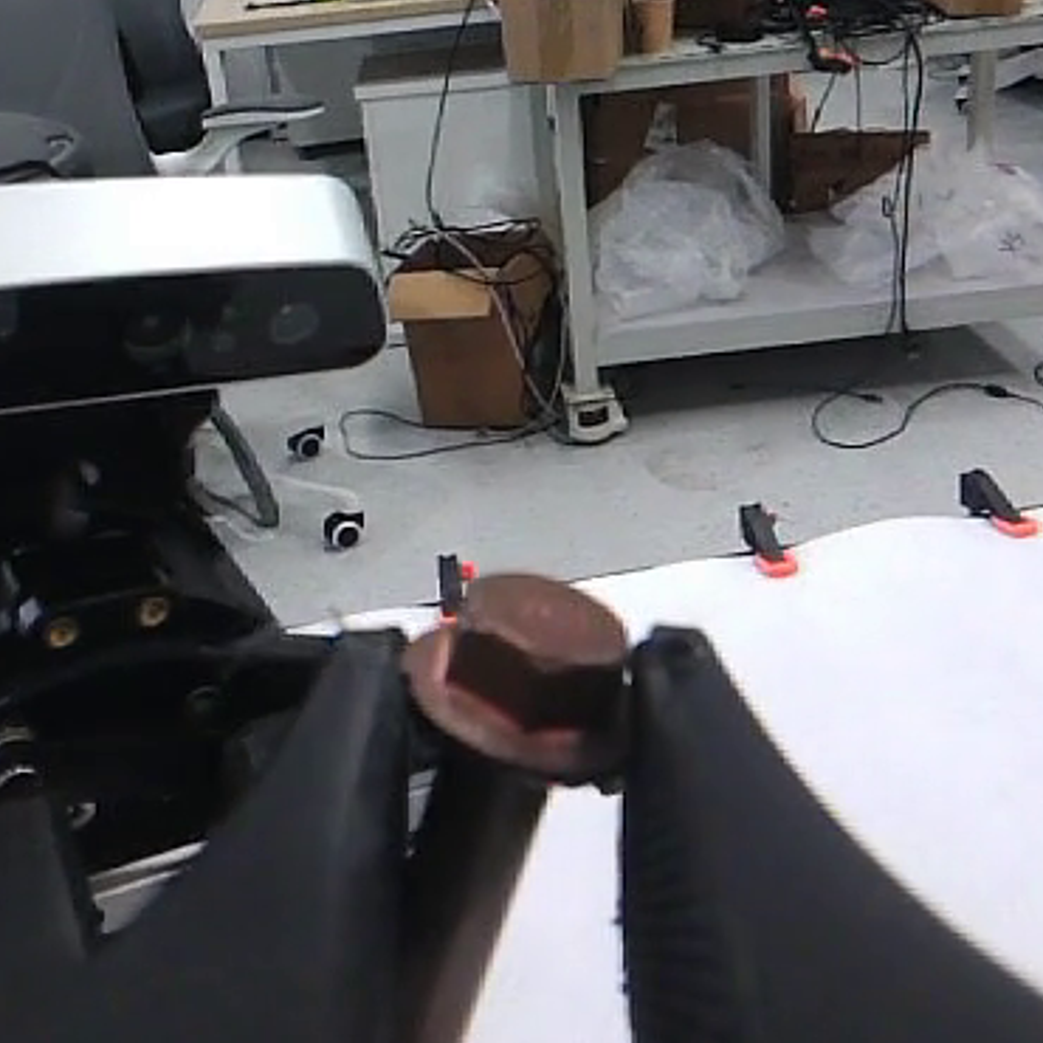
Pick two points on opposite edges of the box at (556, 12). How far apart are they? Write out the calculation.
Actual size ≈ 19.0 cm
Endpoints: (503, 12), (624, 12)
Apparent size = 624 - 503 = 121 px
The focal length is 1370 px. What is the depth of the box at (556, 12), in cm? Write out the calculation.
Depth = focal length × actual size / apparent size = 1370 × 19.0 / 121 = 215.1 cm
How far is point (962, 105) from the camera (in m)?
3.119
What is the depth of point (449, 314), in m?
2.385
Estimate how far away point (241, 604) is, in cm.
20.0
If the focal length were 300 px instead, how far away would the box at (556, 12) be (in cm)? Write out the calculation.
Depth = focal length × actual size / apparent size = 300 × 19.0 / 121 = 47.1 cm
